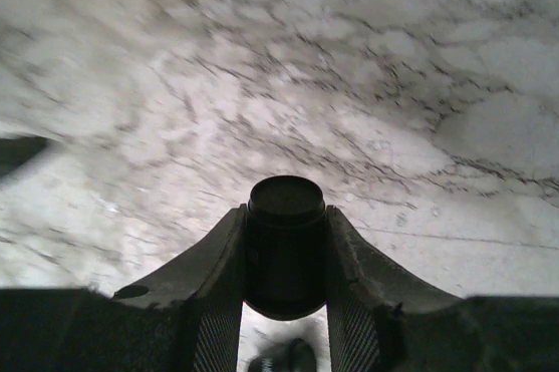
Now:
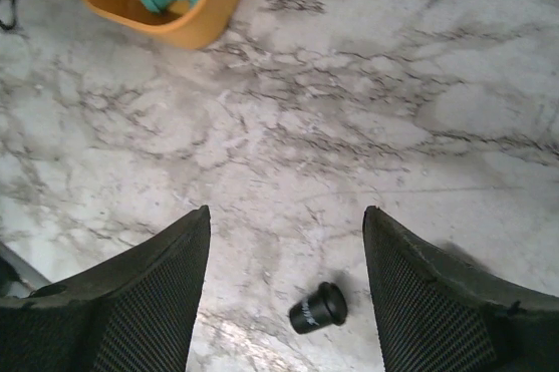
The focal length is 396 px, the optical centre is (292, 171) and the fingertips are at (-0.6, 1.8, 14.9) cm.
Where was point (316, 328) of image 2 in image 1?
out of view
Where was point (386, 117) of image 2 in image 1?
[395, 128]
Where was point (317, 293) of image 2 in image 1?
[284, 355]
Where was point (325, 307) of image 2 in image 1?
out of view
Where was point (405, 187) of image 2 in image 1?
[407, 227]
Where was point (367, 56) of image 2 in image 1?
[379, 27]
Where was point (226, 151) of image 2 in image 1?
[165, 146]
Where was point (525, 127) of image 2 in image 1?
out of view
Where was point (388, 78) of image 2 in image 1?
[405, 68]
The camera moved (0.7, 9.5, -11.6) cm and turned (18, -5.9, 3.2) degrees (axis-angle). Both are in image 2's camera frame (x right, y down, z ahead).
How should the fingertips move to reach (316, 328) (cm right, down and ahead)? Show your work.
Match in image 1: out of view, so can't triangulate
Estimated depth ≈ 31.6 cm
Right of the camera = (x - centre x) · depth / focal length = (316 - 292) · 31.6 / 396 = 1.9 cm
Down from the camera = (y - centre y) · depth / focal length = (328 - 171) · 31.6 / 396 = 12.5 cm
Offset = (right, down, depth) - fingertips = (1.9, 12.5, 31.6) - (-0.6, 1.8, 14.9) = (2.5, 10.7, 16.7) cm
Between the fingers? no
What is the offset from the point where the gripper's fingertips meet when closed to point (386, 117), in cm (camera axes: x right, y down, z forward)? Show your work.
Match in image 1: (395, 128)
Lens distortion: small
Without the rotation = (395, 128) rotated by (-18, 5.9, -3.2) degrees = (443, 247)
Shift in y = 247 - 117 = 130 px
Pixels from centre = 247 - 171 = 76 px
Depth = (focal length · move down - pixels from centre · move ahead) / shift = (396 · 9.5 - 76 · (-11.6)) / 130 = (3762 - (-881.6)) / 130 = 4643.6 / 130 = 35.7 cm
Right of the camera = (x - centre x) · depth / focal length = (386 - 292) · 35.7 / 396 = 8.5 cm
Down from the camera = (y - centre y) · depth / focal length = (117 - 171) · 35.7 / 396 = -4.9 cm
Offset = (right, down, depth) - fingertips = (8.5, -4.9, 35.7) - (-0.6, 1.8, 14.9) = (9.1, -6.7, 20.8) cm
Between the fingers? no
